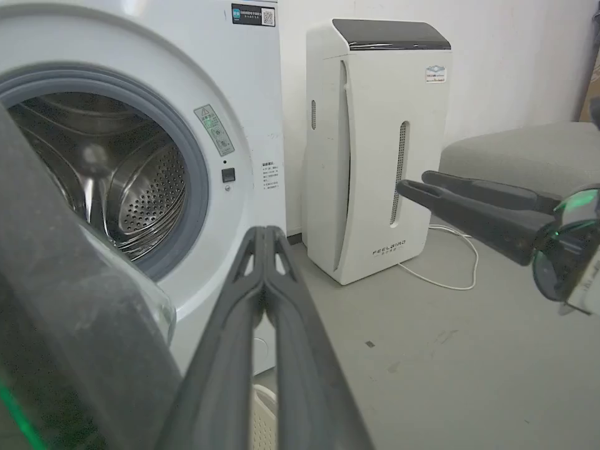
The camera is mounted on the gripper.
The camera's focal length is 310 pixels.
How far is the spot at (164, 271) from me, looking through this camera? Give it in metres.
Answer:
0.491 m
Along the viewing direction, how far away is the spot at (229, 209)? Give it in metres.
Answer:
0.514 m
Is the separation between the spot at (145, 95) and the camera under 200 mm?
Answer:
no
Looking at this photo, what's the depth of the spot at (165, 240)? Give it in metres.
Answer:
0.487 m
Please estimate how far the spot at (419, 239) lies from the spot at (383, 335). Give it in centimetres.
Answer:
40.9 cm
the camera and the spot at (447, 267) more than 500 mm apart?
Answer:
yes
